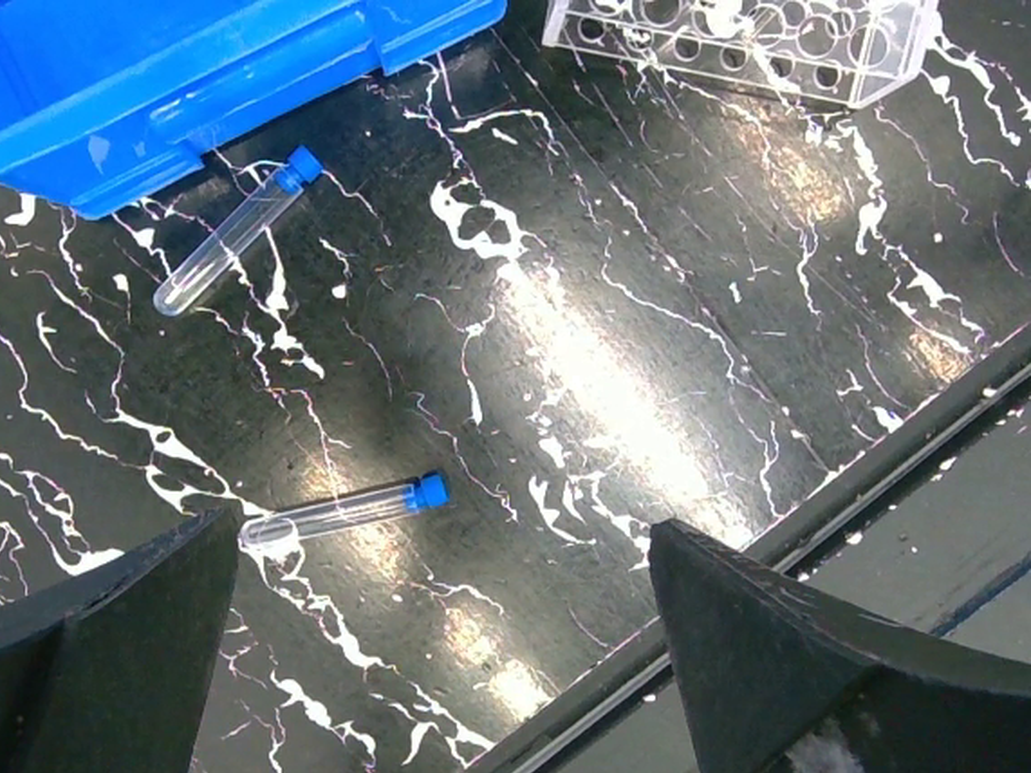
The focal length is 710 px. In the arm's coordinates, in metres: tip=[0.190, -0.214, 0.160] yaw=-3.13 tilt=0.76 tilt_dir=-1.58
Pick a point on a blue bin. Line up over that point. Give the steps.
Blue bin: at (82, 103)
Where the gripper would land: (444, 447)
Error right in the picture ≈ -0.105 m
Error up in the picture ≈ 0.108 m
Picture right, in the arm's axes = (cos(yaw), sin(yaw)) = (cos(-3.13), sin(-3.13)) = (-1.000, -0.012)
Picture up, in the arm's axes = (-sin(yaw), cos(yaw)) = (0.012, -1.000)
Move = error right × picture right + error up × picture up = -0.105 × (-1.000, -0.012) + 0.108 × (0.012, -1.000) = (0.106, -0.107) m
New position = tip + move = (0.190, -0.214) + (0.106, -0.107) = (0.296, -0.321) m
Length of the move = √(0.106² + (-0.107)²) = 0.151 m
Lined up before moving (within 0.02 m)? 0.151 ≥ 0.02, so no
